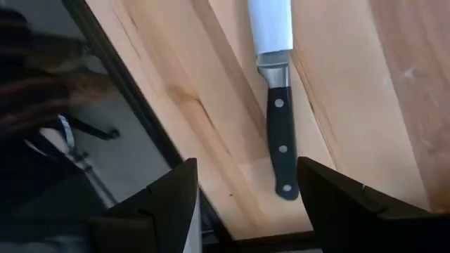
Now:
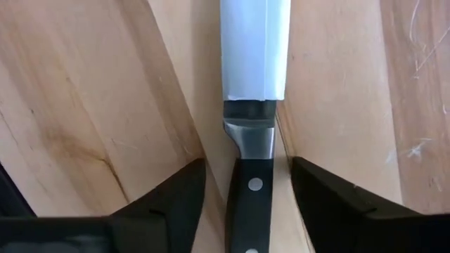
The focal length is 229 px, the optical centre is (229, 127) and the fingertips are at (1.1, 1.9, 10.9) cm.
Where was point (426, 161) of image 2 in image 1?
[419, 80]
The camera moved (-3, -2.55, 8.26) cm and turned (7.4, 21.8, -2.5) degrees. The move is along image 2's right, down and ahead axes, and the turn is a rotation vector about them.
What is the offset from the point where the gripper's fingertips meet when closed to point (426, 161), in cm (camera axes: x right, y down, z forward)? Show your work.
Match in image 1: (419, 80)
Lens distortion: small
Without the rotation = (419, 80) rotated by (-7.4, -21.8, 2.5) degrees = (302, 121)
Disparity in x = 302 - 426 = -124 px
Pixels from centre = 302 - 229 = 73 px
Depth = (focal length * move right - pixels from centre * move ahead) / disparity = (229 * (-3) - 73 * 8.26) / (-124) = (-687 - 602.98) / (-124) = -1289.98 / (-124) = 10.4 cm
Right of the camera: about 9.1 cm
Down from the camera: about 1.6 cm
Offset = (right, down, depth) - fingertips = (9.1, 1.6, 10.4) - (1.1, 1.9, 10.9) = (8.0, -0.3, -0.5) cm
Is that point where the fingertips would close? no
